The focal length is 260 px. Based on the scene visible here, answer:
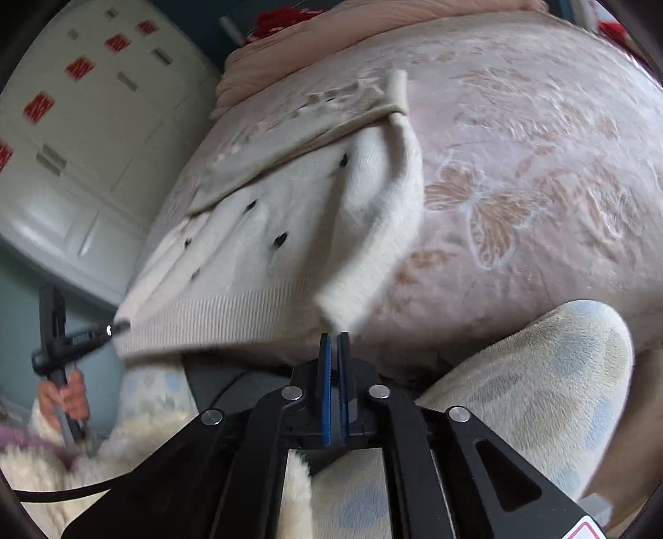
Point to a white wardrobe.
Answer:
(83, 125)

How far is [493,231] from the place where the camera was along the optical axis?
0.181 meters

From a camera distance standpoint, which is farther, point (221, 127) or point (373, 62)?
point (221, 127)

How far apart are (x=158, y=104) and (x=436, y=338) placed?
1979 mm

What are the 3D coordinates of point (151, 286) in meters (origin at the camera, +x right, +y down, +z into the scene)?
(-0.300, 0.010, 0.347)

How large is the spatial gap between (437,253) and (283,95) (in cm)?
76.0

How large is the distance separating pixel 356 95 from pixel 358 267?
1.366ft

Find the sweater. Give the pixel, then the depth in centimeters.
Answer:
(269, 249), 30.0 centimeters

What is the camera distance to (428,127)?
271 millimetres

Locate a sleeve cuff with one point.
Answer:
(352, 299)

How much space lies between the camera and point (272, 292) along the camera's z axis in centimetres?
26.7

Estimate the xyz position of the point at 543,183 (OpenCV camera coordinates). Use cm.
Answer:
(19.5, -9.0, 16.6)

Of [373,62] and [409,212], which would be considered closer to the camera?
[409,212]

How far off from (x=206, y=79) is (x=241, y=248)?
2170mm

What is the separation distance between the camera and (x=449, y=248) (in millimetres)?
198

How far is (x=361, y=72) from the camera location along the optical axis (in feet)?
1.545

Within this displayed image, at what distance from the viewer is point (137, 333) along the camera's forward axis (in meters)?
0.282

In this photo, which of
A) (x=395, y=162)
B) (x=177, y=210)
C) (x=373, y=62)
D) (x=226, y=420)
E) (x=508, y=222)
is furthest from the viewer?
(x=177, y=210)

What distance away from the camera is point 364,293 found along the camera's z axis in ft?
0.619

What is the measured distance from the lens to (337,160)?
0.323 meters
